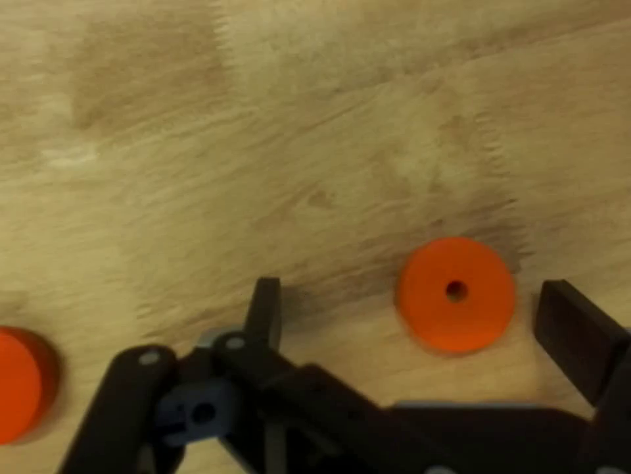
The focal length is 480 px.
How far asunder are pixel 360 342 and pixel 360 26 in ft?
0.364

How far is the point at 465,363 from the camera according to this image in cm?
16.1

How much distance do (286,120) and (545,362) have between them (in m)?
0.120

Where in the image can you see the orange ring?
(457,315)

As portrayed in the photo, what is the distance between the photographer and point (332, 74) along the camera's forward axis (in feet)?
0.559

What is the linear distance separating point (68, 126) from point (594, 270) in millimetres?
187

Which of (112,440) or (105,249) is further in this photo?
(105,249)

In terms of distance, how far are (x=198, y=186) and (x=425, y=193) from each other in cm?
7.8

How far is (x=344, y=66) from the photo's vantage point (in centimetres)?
17.1

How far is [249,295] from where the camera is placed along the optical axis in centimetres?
16.2

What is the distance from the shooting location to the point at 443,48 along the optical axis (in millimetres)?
172

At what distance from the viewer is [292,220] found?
0.541ft

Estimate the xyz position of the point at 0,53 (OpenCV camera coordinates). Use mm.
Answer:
(-110, -64, 170)

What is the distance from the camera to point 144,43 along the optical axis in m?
0.171

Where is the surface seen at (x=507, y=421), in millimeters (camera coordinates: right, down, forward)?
(37, 35, 91)

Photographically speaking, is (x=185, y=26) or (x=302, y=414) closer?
(x=302, y=414)

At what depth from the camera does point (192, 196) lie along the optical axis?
6.51 inches

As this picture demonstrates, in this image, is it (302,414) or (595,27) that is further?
(595,27)
